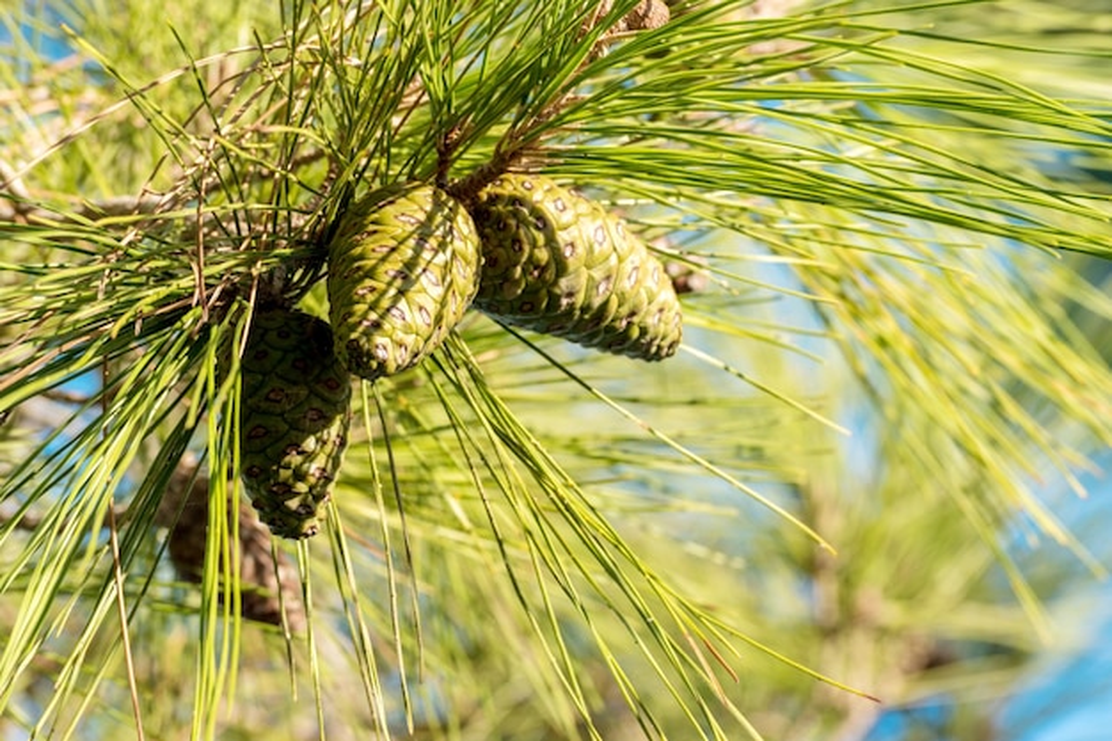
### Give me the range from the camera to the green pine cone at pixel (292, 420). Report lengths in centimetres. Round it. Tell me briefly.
71 cm or so.

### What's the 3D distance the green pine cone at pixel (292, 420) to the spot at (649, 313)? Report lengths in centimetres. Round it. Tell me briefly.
Around 13 cm.

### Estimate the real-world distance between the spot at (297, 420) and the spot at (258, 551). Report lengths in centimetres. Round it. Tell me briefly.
Just about 23 cm.

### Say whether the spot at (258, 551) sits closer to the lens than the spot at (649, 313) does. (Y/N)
N

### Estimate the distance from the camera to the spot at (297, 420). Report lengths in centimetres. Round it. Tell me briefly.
Approximately 71 cm.

